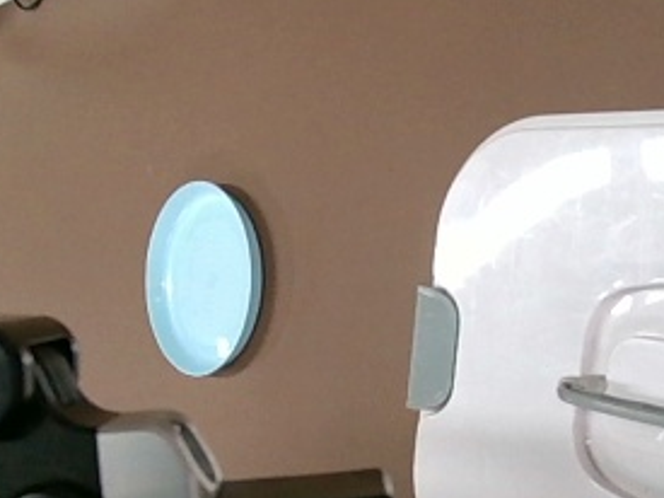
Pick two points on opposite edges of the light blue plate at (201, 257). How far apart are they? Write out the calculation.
Physical size ≈ 17.8 cm
Edges: (204, 182), (204, 375)
Apparent size = 375 − 182 = 193 px
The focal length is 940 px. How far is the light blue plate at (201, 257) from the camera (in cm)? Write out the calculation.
Depth = focal length × physical size ÷ apparent size = 940 × 17.8 ÷ 193 = 86.7 cm
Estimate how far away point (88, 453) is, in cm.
10.3
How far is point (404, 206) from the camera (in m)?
0.708
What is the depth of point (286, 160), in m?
0.807
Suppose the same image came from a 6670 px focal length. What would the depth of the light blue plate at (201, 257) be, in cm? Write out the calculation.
Depth = focal length × physical size ÷ apparent size = 6670 × 17.8 ÷ 193 = 615.2 cm
